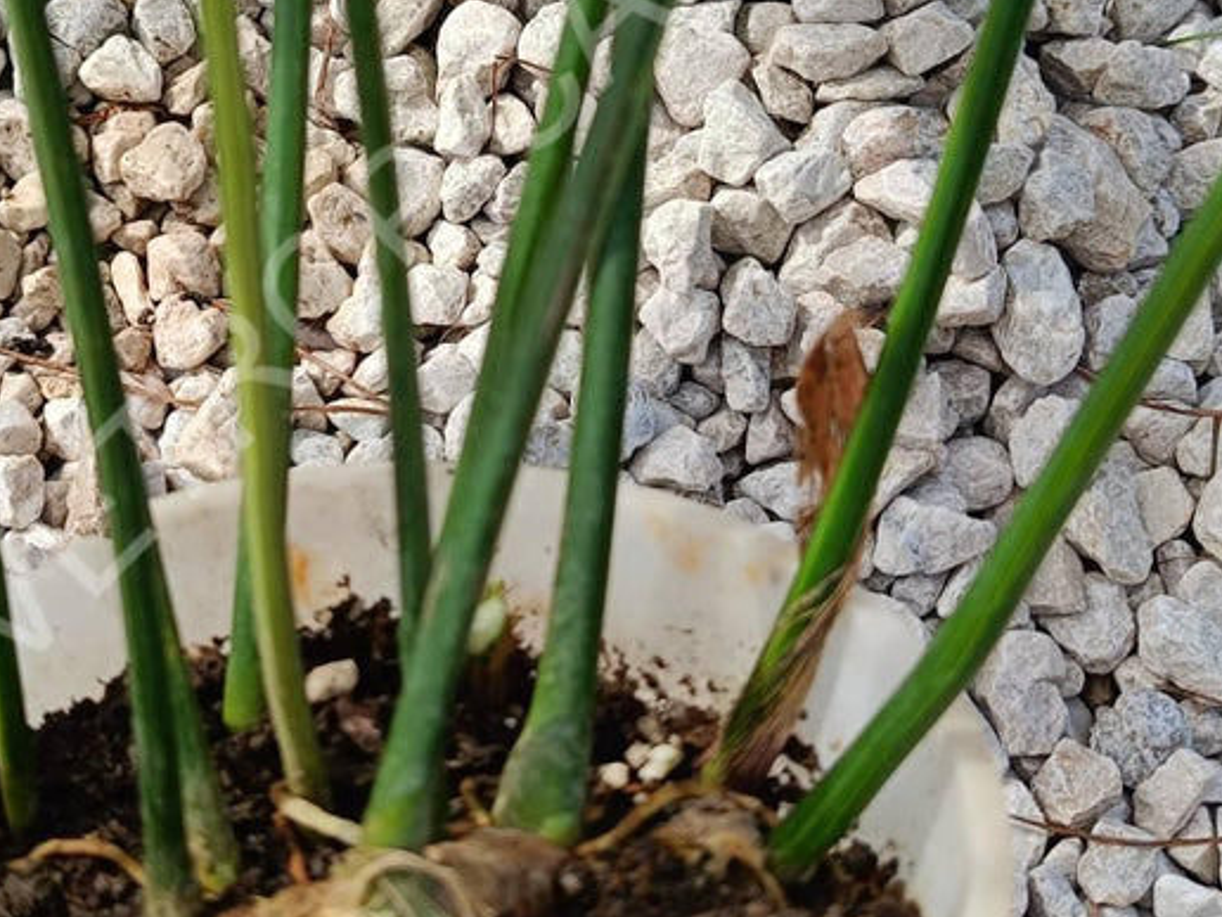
<question>What's the distance to the dried brown leaf at (827, 404) from the camera position (centimeters)? Number only.</question>
<answer>40.0</answer>
<question>Compare the spot at (657, 626) with the spot at (448, 901): which one is closer to the camera?</question>
<answer>spot at (448, 901)</answer>
<question>So how far away from us is the spot at (742, 861) in this picture (centimeters)? Number only.</question>
<answer>37.1</answer>
<question>I want to know how far the spot at (770, 778) is from the camera. (Unit: centimeters) Number only.</question>
<answer>39.7</answer>
<question>If you stretched a string from the dried brown leaf at (827, 404) straight to the spot at (448, 901), how long would it be (centimeters)? Number only.</question>
<answer>9.3</answer>
